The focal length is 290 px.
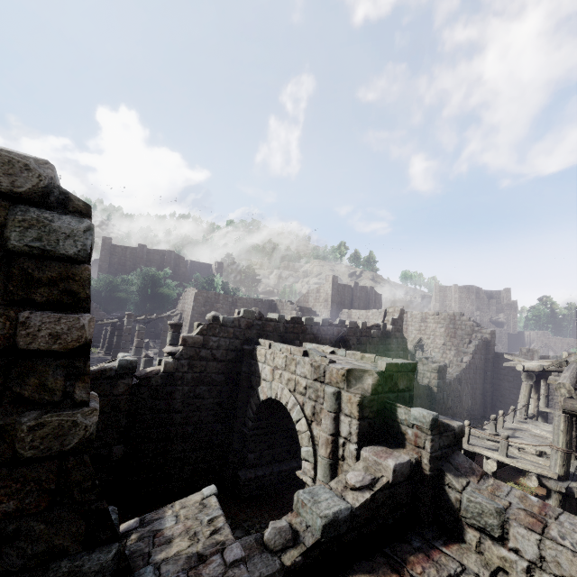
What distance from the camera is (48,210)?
279 cm

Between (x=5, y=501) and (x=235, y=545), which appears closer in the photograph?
(x=5, y=501)

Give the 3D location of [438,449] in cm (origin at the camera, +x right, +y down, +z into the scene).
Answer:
(305, 327, 586)

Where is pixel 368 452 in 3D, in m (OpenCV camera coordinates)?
(1.62, 3.32, 5.86)

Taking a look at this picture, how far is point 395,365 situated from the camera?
22.6 ft

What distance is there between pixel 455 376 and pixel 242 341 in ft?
62.3

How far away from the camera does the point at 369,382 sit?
653cm

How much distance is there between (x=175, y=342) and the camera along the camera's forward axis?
1205 cm

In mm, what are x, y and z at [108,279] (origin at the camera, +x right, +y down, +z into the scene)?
(-23067, -1098, 37000)

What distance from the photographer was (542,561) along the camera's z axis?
438 cm

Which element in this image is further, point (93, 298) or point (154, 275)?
point (154, 275)

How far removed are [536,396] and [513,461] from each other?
961 centimetres

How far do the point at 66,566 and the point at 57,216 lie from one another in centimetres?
334

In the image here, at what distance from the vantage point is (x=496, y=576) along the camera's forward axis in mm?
4566

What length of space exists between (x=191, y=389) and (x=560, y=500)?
11.2m

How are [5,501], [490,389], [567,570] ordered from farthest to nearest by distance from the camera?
[490,389], [567,570], [5,501]

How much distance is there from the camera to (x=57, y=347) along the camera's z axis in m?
2.77

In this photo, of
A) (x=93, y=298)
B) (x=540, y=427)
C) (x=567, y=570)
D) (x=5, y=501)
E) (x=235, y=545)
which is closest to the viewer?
(x=5, y=501)

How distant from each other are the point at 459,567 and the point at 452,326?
88.8ft

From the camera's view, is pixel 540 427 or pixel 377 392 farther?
pixel 540 427

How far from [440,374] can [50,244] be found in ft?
71.3

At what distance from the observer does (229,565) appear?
294cm

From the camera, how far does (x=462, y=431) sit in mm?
6340
